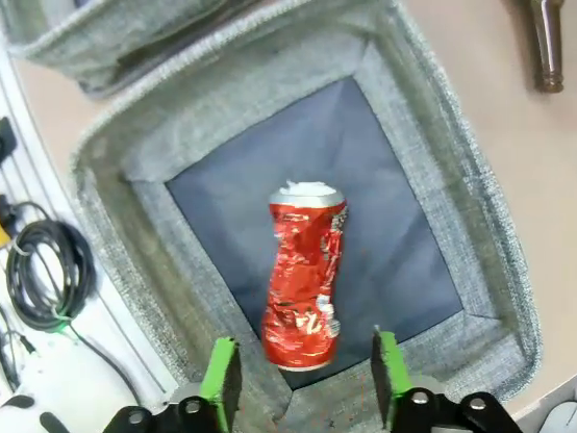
Q1. Sharing only one half of the picture, right or left, which half would mostly leave out the basket located at (460,218)?
A. left
B. right
A1. A. left

Q2. If the basket located at (460,218) is the target, which direction of camera turn would worsen the aim, left or right?
A. left
B. right
A2. A. left

